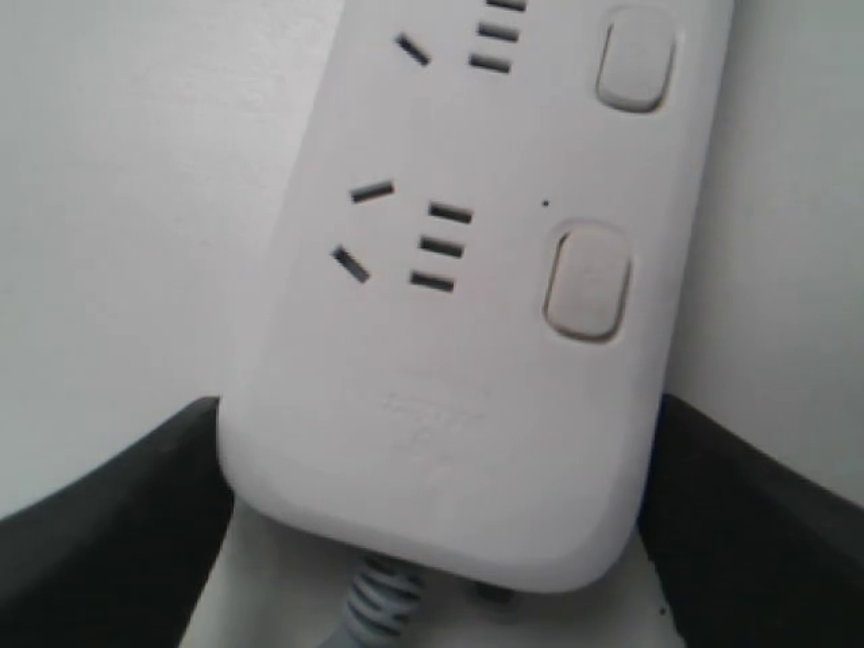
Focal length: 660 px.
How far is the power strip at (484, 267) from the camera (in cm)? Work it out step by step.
Actual size ~ 6.8 cm
Endpoints: (278, 228), (675, 304)
Apparent size = sqrt((675 - 278)**2 + (304 - 228)**2) = 404 px
Distance = focal length * actual size / apparent size = 660 * 6.8 / 404 = 11.1 cm
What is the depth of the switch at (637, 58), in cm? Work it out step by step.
Actual size ~ 1.2 cm
Endpoints: (605, 52), (670, 66)
Apparent size = sqrt((670 - 605)**2 + (66 - 52)**2) = 66 px
Distance = focal length * actual size / apparent size = 660 * 1.2 / 66 = 12.0 cm
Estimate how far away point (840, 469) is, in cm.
13.2
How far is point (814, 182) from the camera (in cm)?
14.4
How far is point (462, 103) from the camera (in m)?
0.118
